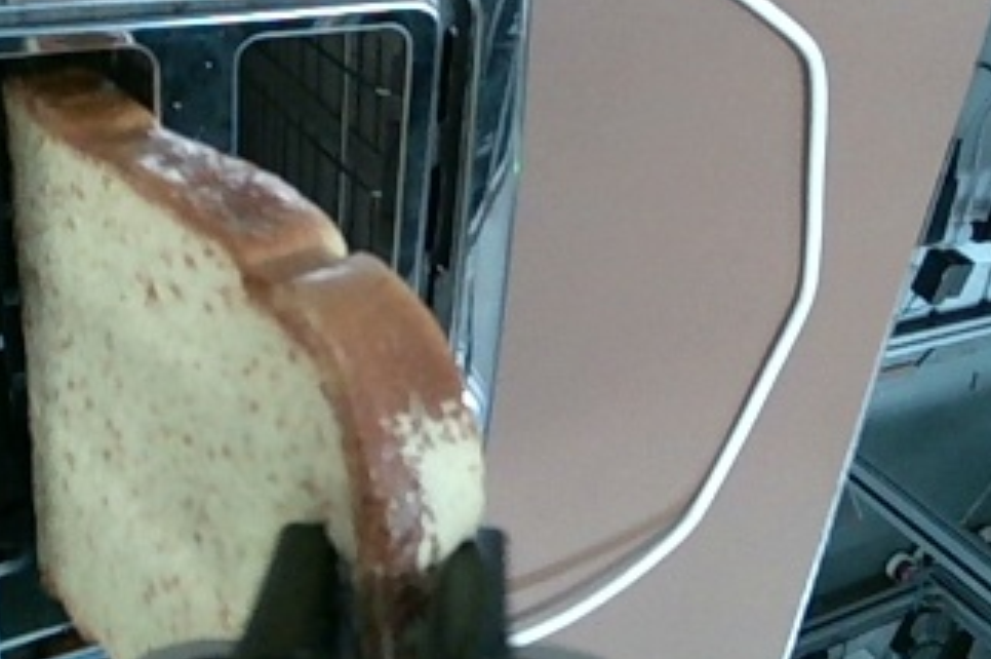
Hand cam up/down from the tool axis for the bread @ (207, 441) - up
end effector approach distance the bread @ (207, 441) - 0.018 m
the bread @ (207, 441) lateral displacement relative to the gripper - 0.029 m left
